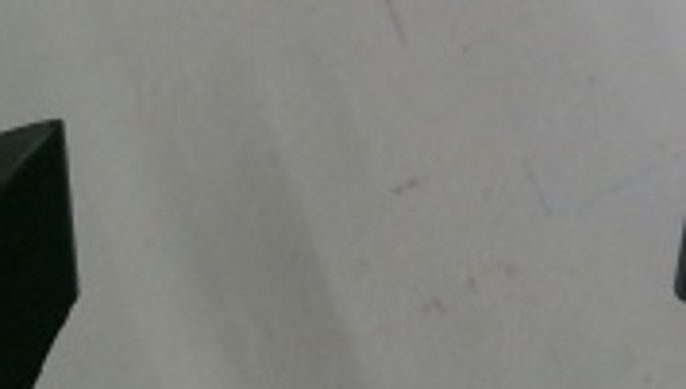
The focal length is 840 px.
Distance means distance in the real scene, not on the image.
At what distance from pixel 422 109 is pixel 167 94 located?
58 millimetres

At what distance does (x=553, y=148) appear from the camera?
7.76 inches

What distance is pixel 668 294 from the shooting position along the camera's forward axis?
7.89 inches

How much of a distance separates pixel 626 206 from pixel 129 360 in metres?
0.118

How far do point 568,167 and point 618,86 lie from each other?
0.023 metres

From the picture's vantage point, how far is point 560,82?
0.648 feet

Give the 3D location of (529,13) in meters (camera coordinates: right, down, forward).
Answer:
(0.044, -0.043, 0.197)

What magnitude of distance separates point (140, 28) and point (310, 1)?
39 mm

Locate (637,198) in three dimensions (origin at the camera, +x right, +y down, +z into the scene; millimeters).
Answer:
(68, 0, 200)

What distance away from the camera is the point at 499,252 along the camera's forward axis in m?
0.195

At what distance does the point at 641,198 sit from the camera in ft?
0.655

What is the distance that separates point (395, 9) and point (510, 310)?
0.074m

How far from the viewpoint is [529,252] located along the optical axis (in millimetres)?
196

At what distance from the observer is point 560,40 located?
19.8 centimetres

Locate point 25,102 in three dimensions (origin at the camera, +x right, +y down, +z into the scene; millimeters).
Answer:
(-71, -21, 181)

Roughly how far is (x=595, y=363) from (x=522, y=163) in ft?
0.159

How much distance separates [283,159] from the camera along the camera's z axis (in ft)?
0.620

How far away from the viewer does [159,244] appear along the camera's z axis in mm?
185
